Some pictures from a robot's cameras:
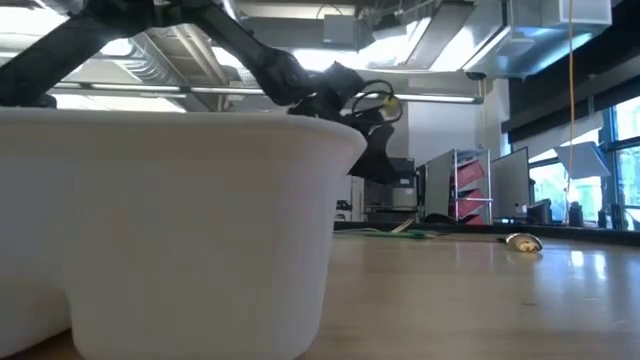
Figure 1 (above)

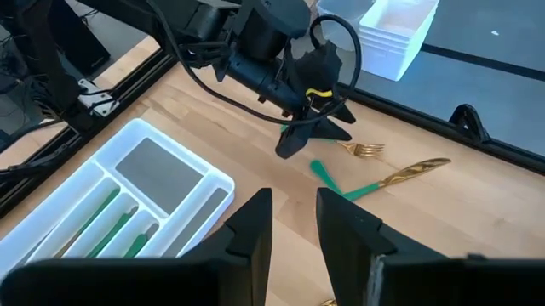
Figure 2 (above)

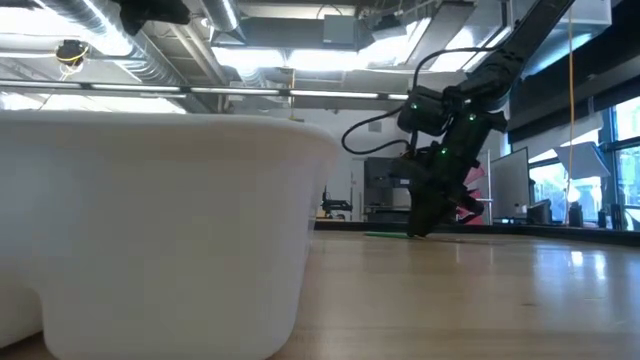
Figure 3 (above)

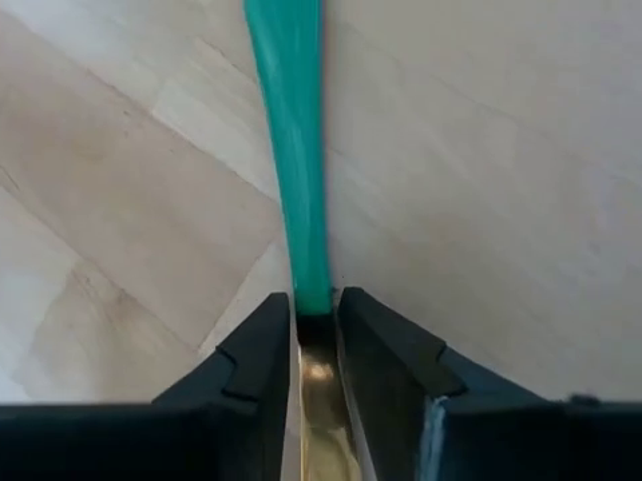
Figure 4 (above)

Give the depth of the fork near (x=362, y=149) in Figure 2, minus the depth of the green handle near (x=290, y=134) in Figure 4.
416 mm
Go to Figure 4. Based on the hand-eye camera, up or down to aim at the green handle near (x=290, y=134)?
up
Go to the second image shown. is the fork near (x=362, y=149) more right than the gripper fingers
yes
